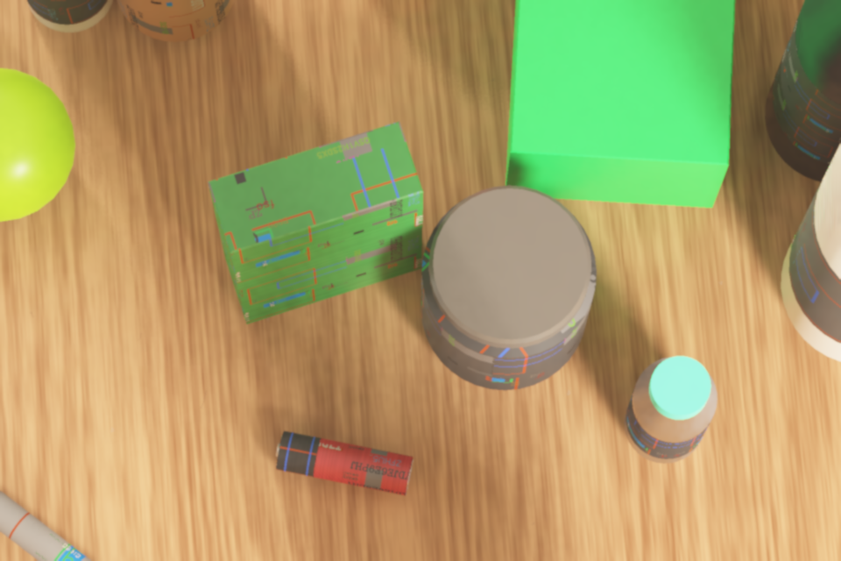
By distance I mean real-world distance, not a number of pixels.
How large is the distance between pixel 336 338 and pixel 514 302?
149 mm

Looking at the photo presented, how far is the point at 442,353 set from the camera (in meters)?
1.83

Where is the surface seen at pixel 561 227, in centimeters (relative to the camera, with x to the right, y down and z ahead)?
(7.1, -2.7, 175.5)

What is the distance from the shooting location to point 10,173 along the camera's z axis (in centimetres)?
181.0

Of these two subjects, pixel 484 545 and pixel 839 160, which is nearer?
pixel 839 160

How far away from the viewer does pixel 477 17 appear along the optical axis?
6.233ft

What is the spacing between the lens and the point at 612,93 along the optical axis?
1.79 metres

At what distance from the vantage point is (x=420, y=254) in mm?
1835

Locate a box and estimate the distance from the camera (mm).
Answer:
(321, 222), 1695 mm

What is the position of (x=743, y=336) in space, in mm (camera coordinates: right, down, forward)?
(173, 30, 1863)

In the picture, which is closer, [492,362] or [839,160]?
[839,160]

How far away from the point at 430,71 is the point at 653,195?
0.464ft

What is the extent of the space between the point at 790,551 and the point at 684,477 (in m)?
0.07

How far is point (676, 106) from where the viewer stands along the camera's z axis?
1.79m

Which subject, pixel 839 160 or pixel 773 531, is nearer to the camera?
pixel 839 160

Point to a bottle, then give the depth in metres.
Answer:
[670, 409], 1.740 metres

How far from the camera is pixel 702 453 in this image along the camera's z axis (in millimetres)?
1850

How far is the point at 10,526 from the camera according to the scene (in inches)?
71.79

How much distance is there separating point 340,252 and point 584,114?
0.477ft
